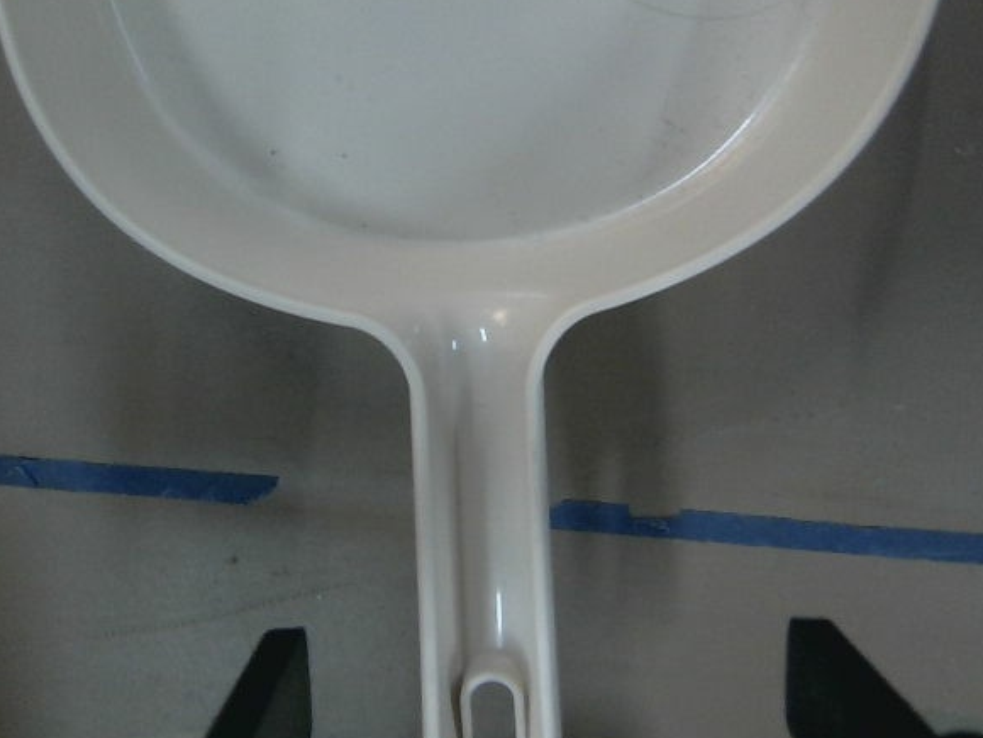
Tell me how the hand must move, in its own frame, to be at the handle at x=473, y=372.
(A) left 14mm, up 48mm, forward 51mm (B) left 14mm, down 48mm, forward 51mm
A
